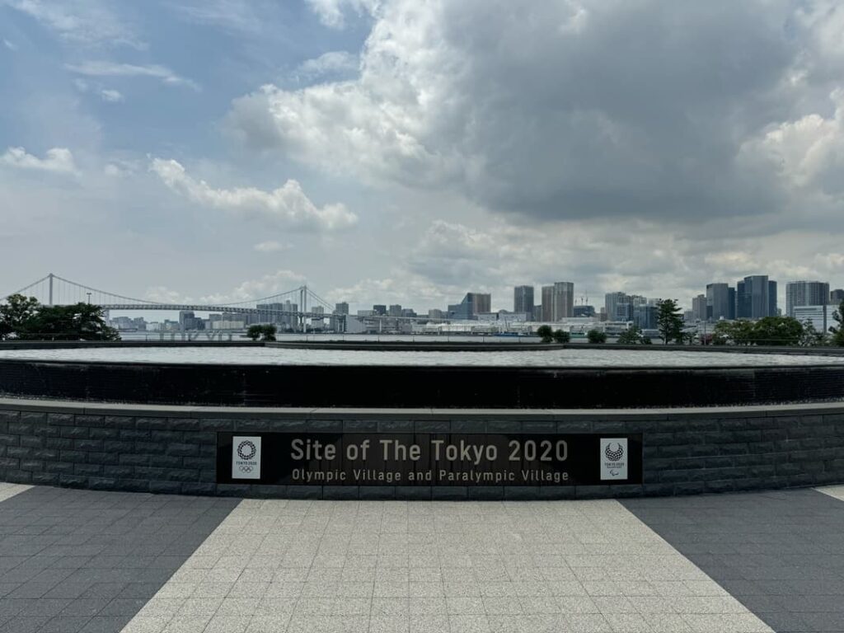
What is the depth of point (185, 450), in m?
6.902
